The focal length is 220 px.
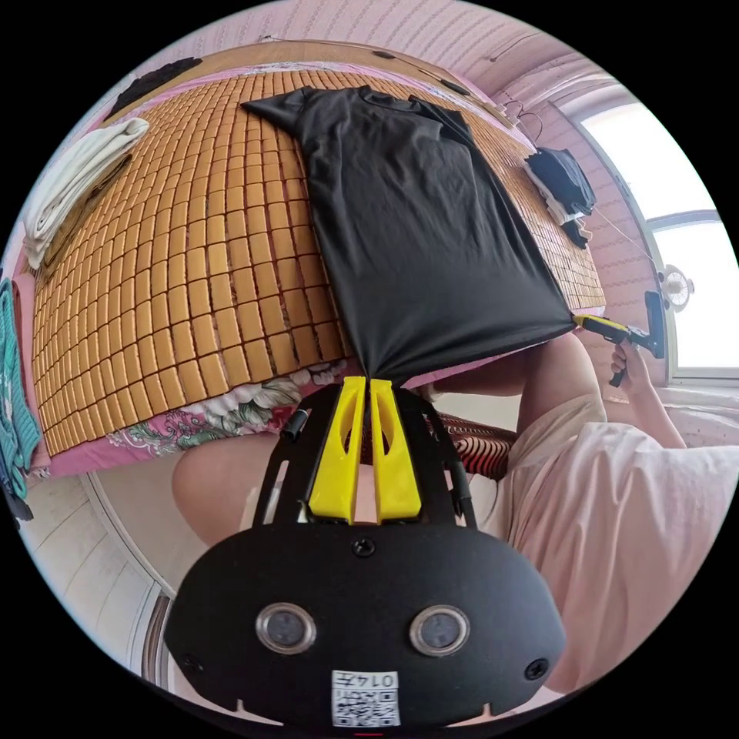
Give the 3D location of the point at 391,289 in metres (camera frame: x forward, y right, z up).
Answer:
(0.237, 0.023, 0.101)

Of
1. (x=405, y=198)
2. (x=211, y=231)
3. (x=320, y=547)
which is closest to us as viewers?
(x=320, y=547)

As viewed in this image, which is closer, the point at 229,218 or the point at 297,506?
the point at 297,506

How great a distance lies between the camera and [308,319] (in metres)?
0.22

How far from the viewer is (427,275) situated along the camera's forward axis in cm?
25.2

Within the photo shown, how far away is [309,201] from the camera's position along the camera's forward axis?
0.21 meters

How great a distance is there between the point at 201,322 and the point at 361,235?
20.4 centimetres

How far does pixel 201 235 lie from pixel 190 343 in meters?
0.13

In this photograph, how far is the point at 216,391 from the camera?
184 mm

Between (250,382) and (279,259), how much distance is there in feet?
0.45

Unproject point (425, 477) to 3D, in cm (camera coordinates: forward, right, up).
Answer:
(6.9, 1.9, -3.5)

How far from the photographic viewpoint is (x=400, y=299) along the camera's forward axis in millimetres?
237

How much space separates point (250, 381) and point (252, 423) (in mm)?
51

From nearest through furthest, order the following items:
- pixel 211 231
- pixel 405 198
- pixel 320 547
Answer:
pixel 320 547 → pixel 211 231 → pixel 405 198

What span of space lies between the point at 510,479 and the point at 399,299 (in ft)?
0.97

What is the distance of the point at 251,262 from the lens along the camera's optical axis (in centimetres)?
19.7

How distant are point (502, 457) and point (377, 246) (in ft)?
1.27

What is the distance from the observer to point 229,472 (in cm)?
18.2

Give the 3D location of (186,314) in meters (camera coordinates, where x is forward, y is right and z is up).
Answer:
(0.169, -0.191, 0.065)

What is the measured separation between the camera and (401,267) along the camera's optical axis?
0.24 metres

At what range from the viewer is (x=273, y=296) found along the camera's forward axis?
20.4 cm

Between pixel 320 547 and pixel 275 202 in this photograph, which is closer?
pixel 320 547

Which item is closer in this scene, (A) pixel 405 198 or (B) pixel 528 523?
(B) pixel 528 523
